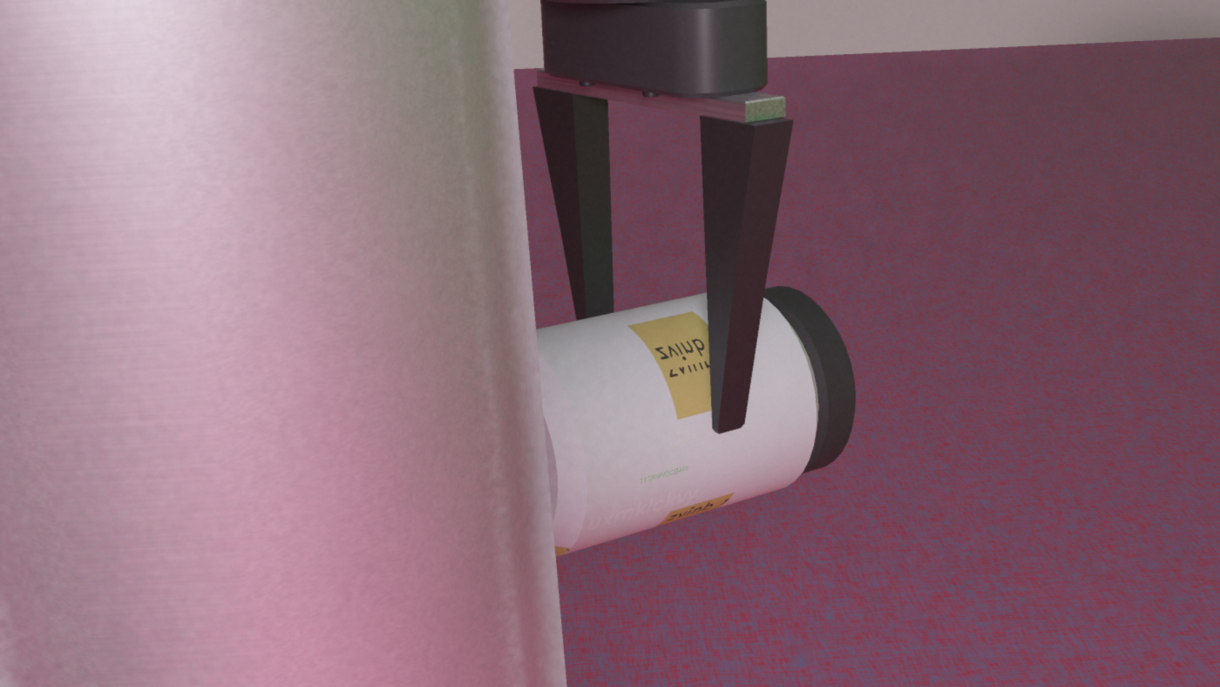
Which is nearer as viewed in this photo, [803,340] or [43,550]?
[43,550]

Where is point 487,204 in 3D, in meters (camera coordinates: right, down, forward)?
(-0.010, -0.011, 0.125)

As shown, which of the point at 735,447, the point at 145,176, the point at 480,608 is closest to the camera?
the point at 145,176

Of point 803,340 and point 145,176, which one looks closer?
point 145,176

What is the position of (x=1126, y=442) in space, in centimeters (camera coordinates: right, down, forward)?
(44.3, 8.5, 135.4)

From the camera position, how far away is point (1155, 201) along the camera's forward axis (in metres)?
2.297

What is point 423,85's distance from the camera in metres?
0.115

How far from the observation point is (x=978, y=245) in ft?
6.807

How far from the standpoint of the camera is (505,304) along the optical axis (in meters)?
0.131

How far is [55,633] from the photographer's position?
12.4 cm

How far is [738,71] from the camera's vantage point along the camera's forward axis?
42.8cm

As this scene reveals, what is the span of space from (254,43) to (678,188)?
2.436m

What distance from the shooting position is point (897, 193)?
2421 millimetres

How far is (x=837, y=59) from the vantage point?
4161 millimetres

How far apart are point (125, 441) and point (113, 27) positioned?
3.1 centimetres

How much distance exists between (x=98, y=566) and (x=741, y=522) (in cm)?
111.4

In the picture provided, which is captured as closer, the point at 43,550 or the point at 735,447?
the point at 43,550

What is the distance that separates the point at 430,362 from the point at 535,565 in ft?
0.097

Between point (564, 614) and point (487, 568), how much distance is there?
957 mm

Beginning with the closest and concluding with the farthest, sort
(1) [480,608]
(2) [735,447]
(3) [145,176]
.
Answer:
(3) [145,176], (1) [480,608], (2) [735,447]

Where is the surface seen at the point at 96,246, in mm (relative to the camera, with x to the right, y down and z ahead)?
(-35, -7, 108)

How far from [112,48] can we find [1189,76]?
12.438 ft

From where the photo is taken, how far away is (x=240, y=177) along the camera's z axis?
108 millimetres
